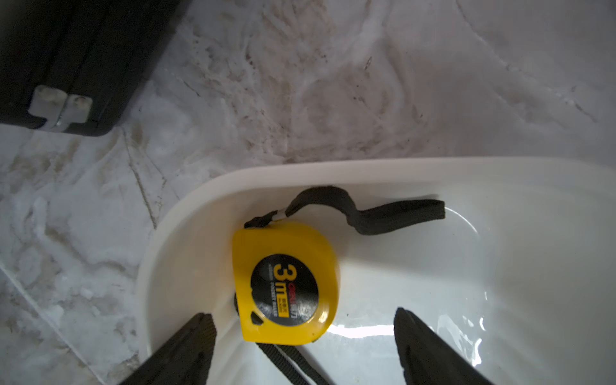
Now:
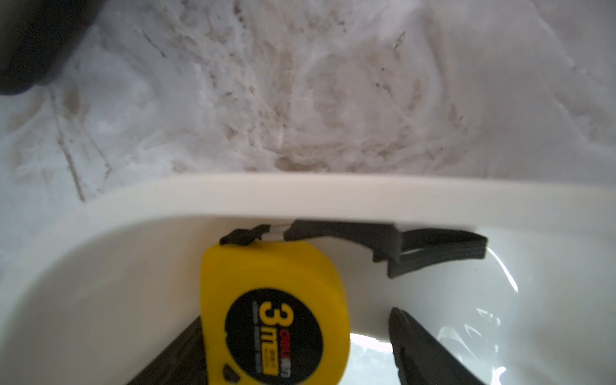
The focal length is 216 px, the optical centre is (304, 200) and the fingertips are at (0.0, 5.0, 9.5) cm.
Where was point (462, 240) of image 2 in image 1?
[425, 205]
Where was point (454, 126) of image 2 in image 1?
[416, 122]
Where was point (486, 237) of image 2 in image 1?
[443, 202]
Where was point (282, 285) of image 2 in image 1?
[287, 251]
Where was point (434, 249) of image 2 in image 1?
[403, 214]
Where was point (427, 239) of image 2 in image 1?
[399, 208]
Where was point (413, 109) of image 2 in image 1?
[383, 113]
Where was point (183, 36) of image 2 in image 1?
[211, 80]
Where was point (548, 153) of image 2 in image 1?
[493, 134]
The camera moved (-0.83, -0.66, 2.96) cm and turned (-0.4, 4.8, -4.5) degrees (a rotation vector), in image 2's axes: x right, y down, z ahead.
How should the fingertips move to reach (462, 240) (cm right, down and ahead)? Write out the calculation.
Same point in image 1: (425, 205)
Lens distortion: small
Without the rotation = (425, 205) rotated by (0.4, -4.8, 4.5) degrees = (402, 212)
Disparity in x = 402 - 462 = -60 px
Pixels from centre = 402 - 304 = 98 px
Depth = (focal length * move right - pixels from centre * move ahead) / disparity = (216 * (-0.83) - 98 * 2.96) / (-60) = (-179.28 - 290.08) / (-60) = -469.36 / (-60) = 7.8 cm
Right of the camera = (x - centre x) * depth / focal length = (462 - 304) * 7.8 / 216 = 5.7 cm
Down from the camera = (y - centre y) * depth / focal length = (240 - 200) * 7.8 / 216 = 1.4 cm
Offset = (right, down, depth) - fingertips = (5.7, 1.4, 7.8) - (0.0, 5.0, 9.5) = (5.7, -3.6, -1.7) cm
Would closing now pinch that exact spot? no
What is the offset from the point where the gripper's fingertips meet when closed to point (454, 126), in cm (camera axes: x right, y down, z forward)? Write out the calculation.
Same point in image 1: (416, 122)
Lens distortion: small
Without the rotation = (416, 122) rotated by (0.4, -4.8, 4.5) degrees = (400, 131)
Disparity in x = 400 - 454 = -54 px
Pixels from centre = 400 - 304 = 96 px
Depth = (focal length * move right - pixels from centre * move ahead) / disparity = (216 * (-0.83) - 96 * 2.96) / (-54) = (-179.28 - 284.16) / (-54) = -463.44 / (-54) = 8.6 cm
Right of the camera = (x - centre x) * depth / focal length = (454 - 304) * 8.6 / 216 = 6.0 cm
Down from the camera = (y - centre y) * depth / focal length = (126 - 200) * 8.6 / 216 = -2.9 cm
Offset = (right, down, depth) - fingertips = (6.0, -2.9, 8.6) - (0.0, 5.0, 9.5) = (6.0, -7.9, -0.9) cm
Would closing now pinch that exact spot? no
